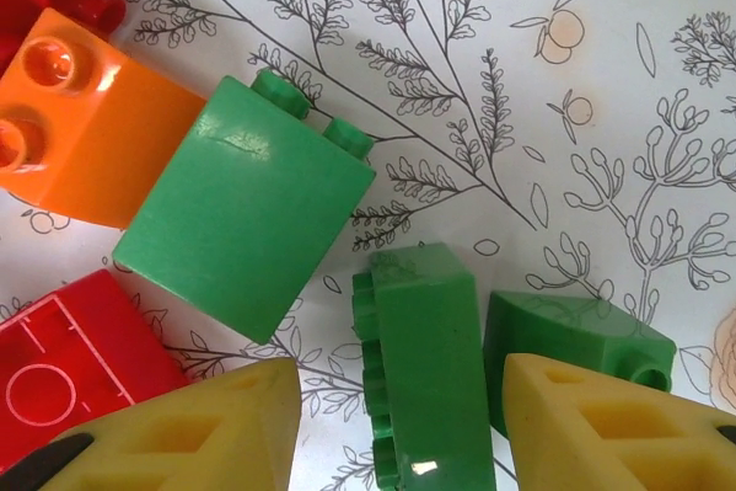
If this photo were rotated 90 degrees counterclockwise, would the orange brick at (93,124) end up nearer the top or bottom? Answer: Bottom.
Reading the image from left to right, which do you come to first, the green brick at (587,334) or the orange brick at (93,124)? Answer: The orange brick.
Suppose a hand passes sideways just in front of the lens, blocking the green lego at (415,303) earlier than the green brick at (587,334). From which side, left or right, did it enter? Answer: Left.
